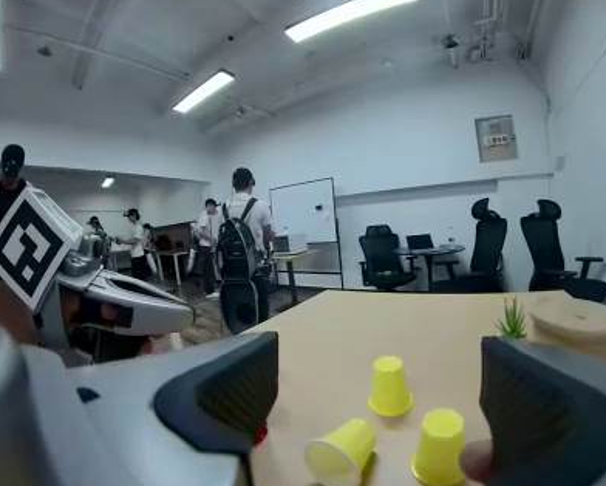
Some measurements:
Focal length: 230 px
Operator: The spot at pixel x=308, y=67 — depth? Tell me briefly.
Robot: Around 2.73 metres.
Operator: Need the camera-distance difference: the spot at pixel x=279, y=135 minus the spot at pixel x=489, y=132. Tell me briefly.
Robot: Around 1.96 metres, I think.
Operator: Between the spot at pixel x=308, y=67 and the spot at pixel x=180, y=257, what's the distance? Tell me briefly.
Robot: They're about 4.66 metres apart.
